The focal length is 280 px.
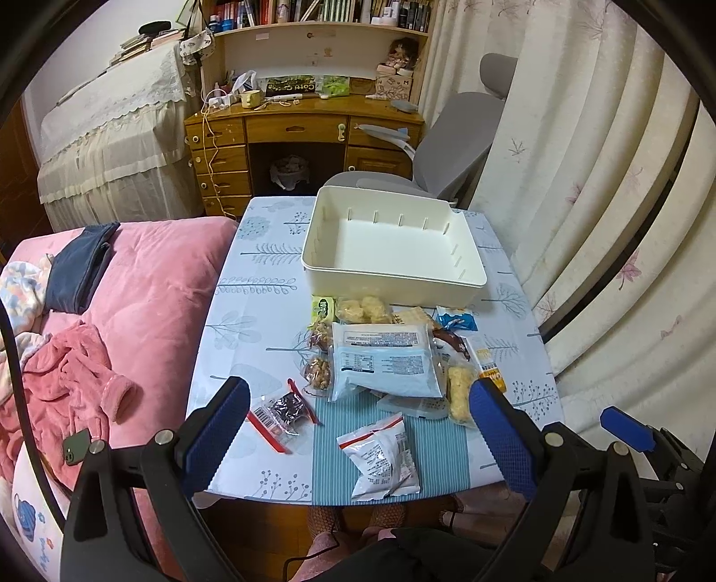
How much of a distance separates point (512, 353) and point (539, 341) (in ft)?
0.30

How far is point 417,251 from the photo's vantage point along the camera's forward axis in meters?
0.60

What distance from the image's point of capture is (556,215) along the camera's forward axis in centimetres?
41.9

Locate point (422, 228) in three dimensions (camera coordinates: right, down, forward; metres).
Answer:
(0.158, -0.179, 0.631)

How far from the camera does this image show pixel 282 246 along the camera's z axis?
57.0 centimetres

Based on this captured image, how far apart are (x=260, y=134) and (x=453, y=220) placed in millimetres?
1049

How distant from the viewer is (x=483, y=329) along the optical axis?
499 mm

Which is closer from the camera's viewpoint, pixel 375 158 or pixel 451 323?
pixel 451 323

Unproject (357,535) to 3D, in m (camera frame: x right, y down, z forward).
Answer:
(0.004, 0.789, 0.694)

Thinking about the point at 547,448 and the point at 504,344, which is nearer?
the point at 547,448

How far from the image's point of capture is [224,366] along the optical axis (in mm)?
406

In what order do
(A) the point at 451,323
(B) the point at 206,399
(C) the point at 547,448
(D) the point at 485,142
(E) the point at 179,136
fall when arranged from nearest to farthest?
(C) the point at 547,448 < (B) the point at 206,399 < (A) the point at 451,323 < (D) the point at 485,142 < (E) the point at 179,136

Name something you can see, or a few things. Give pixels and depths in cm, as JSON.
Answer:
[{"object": "white bin", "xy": [394, 280], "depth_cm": 42.8}, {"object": "small white pouch", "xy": [383, 457], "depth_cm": 30.0}, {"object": "striped mat", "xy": [331, 430], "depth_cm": 37.1}, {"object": "dark little bag", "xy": [287, 412], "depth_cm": 37.1}, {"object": "large pale-blue packet", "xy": [385, 365], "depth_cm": 36.7}]

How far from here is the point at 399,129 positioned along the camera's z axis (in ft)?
3.55

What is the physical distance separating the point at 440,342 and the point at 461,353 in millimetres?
45

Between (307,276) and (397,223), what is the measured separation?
0.968 ft

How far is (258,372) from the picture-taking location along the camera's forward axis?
0.41 metres

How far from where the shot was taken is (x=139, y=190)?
112.4 centimetres
